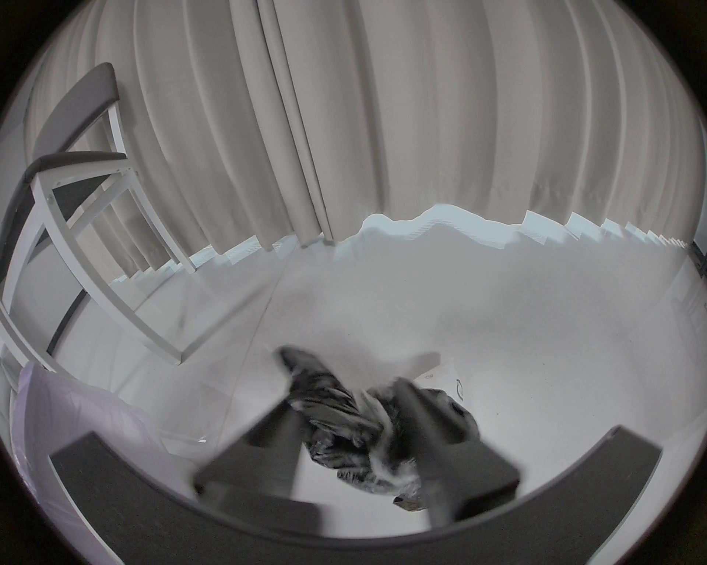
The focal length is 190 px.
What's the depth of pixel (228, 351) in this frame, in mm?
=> 286 millimetres.
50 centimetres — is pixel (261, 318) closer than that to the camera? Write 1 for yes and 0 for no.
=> 1
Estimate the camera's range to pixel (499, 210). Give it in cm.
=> 34.3 centimetres.
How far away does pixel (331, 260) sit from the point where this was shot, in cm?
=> 42.1 centimetres.
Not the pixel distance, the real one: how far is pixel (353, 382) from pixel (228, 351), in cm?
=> 22.7 centimetres.
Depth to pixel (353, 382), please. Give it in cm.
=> 22.4 centimetres.
